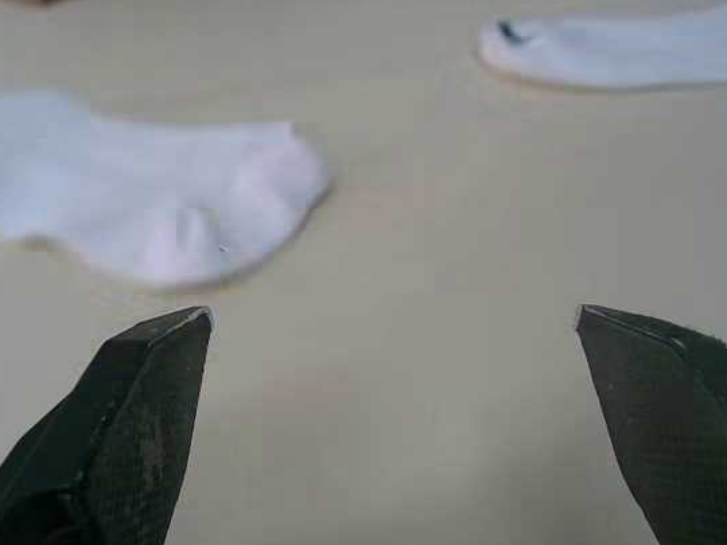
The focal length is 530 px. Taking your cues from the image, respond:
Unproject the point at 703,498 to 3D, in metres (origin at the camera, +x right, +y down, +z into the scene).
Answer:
(0.043, 0.029, 0.068)

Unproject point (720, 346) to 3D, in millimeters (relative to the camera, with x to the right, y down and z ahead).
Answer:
(49, 10, 74)

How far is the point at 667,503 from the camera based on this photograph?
75 mm

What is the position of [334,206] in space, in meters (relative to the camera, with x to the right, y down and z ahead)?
(-0.013, -0.029, 0.236)

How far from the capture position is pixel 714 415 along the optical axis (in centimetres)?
6.5

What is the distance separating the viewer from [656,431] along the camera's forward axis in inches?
3.05

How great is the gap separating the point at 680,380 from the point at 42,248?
235 millimetres

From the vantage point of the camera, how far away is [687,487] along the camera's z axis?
2.78 inches

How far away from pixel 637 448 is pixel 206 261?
0.168m

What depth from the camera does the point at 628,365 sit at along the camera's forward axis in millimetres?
85

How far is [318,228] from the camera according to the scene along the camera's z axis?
22.4 centimetres

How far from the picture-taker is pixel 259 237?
0.724ft

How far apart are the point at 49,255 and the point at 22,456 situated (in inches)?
7.42

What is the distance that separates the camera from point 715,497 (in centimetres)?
6.5

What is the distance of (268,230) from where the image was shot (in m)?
0.224
